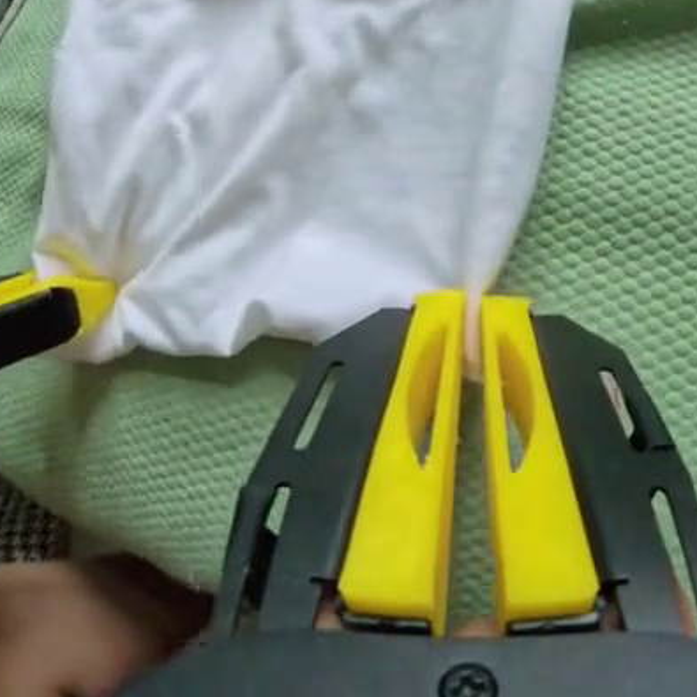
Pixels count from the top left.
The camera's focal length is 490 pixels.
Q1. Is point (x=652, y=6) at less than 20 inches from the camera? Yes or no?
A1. yes

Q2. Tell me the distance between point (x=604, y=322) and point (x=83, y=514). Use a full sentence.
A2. Measured in 3D, the distance from point (x=604, y=322) to point (x=83, y=514) is 12.2 inches.

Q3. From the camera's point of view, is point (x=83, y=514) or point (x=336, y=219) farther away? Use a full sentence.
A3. Of the two, point (x=336, y=219) and point (x=83, y=514), the farther is point (x=83, y=514).

